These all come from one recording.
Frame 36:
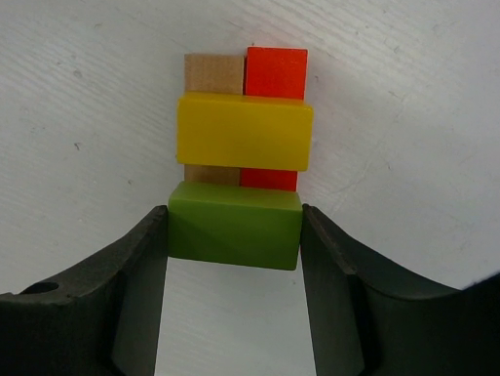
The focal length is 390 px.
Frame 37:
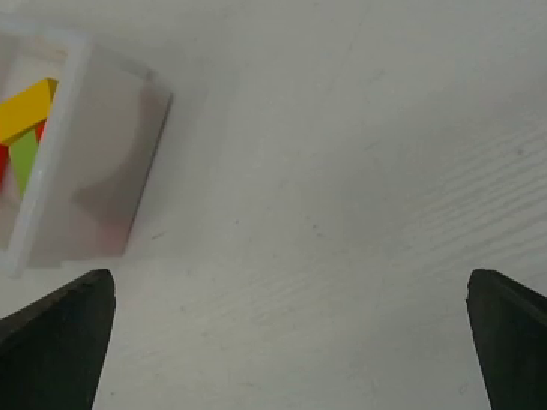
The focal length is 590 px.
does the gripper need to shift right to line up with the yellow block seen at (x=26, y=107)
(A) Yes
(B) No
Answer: B
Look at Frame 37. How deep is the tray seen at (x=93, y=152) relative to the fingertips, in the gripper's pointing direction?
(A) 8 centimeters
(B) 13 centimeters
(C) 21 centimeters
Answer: B
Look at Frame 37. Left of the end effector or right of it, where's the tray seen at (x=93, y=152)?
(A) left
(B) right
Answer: A
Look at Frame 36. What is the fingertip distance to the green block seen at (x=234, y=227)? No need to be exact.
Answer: 1 centimeter
